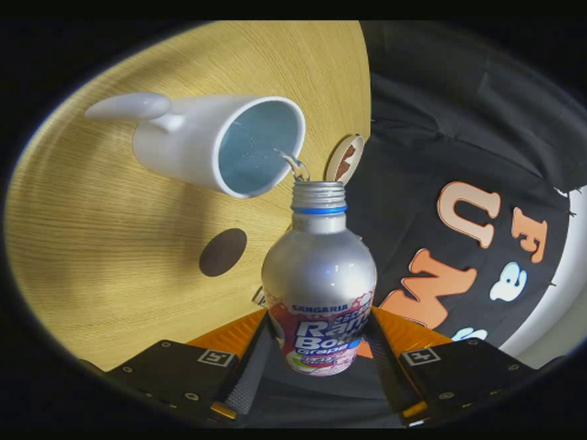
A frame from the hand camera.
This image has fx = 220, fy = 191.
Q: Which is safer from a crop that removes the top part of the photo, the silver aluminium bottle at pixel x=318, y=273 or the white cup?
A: the silver aluminium bottle
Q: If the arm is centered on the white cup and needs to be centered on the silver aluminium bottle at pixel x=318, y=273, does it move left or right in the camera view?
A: right
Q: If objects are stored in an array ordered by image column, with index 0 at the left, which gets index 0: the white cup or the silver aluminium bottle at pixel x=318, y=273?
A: the white cup
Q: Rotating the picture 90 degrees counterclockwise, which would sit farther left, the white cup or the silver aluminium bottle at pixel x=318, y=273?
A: the white cup
